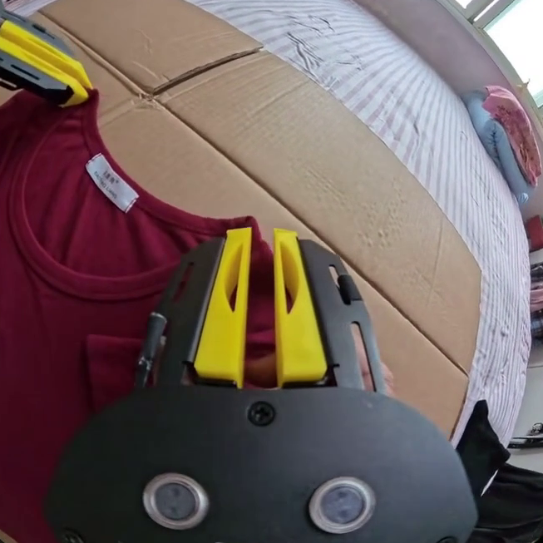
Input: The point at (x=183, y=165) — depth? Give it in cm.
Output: 29.0
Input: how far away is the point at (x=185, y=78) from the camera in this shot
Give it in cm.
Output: 31.6
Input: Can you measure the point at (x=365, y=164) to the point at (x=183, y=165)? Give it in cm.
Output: 37.2
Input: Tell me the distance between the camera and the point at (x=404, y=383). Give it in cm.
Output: 37.4
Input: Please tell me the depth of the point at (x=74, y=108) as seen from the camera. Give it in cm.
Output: 21.6
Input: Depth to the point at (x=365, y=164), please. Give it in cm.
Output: 44.5
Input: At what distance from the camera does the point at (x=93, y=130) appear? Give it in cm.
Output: 23.2
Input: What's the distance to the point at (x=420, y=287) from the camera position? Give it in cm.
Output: 43.9
